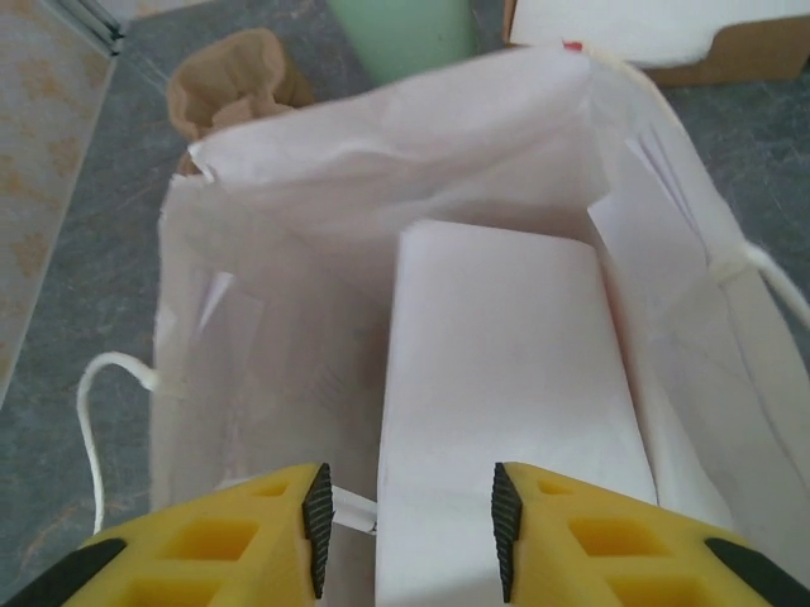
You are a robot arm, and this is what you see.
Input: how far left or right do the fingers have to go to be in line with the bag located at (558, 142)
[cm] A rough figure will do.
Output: 4 cm to the right, more or less.
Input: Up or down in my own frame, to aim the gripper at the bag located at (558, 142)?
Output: For pointing at the bag located at (558, 142), the required vertical shift in the gripper frame is up.
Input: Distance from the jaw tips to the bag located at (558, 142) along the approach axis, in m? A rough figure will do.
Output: Still 0.07 m.
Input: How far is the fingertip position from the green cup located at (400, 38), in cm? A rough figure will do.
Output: The fingertips are 37 cm from the green cup located at (400, 38).
